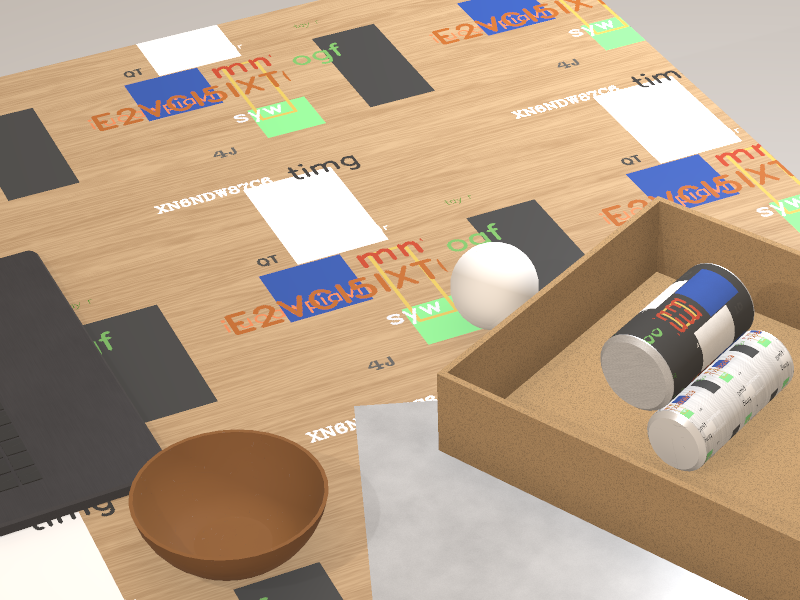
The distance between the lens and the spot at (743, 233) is six feet.
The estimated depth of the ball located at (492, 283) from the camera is six feet.
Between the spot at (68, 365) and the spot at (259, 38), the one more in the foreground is the spot at (68, 365).
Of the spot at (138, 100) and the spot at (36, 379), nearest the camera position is the spot at (36, 379).
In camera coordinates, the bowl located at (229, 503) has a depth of six feet.
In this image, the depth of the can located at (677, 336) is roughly six feet.
